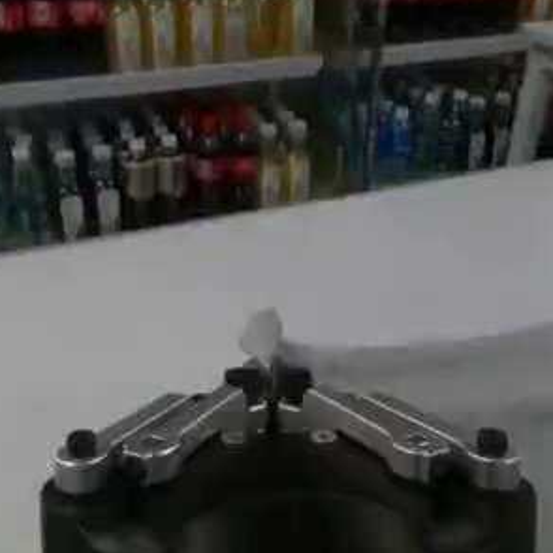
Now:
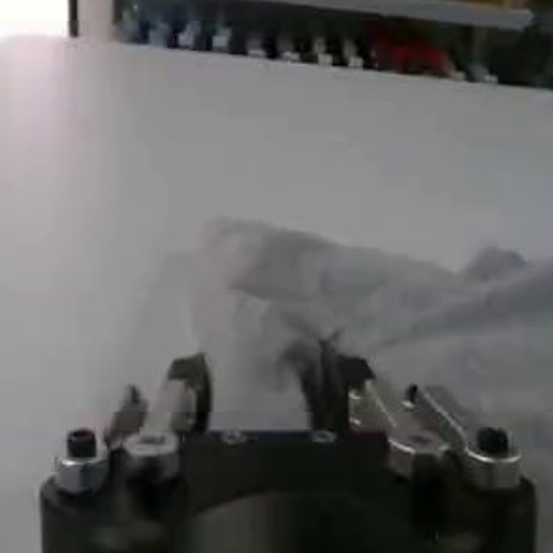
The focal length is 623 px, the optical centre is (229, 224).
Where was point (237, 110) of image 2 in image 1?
[111, 378]
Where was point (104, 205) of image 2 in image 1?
out of view
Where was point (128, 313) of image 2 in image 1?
out of view
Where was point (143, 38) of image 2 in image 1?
out of view
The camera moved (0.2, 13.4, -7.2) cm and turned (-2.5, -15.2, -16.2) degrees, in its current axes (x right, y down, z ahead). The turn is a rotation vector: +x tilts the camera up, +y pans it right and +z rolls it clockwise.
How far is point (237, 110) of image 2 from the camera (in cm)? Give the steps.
In image 1: (111, 378)
Lens distortion: small
Without the rotation = (111, 378) rotated by (2.5, 15.2, 16.2) degrees = (243, 332)
Parallax in y = 332 - 110 = 222 px
Pixels from centre = 332 - 224 = 108 px
Depth = (focal length * move down - pixels from centre * move ahead) / parallax = (623 * 13.4 - 108 * (-7.2)) / 222 = (8348.2 - (-777.6)) / 222 = 9125.8 / 222 = 41.1 cm
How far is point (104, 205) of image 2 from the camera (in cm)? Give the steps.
In image 1: out of view, so can't triangulate
Estimated depth: about 30.5 cm
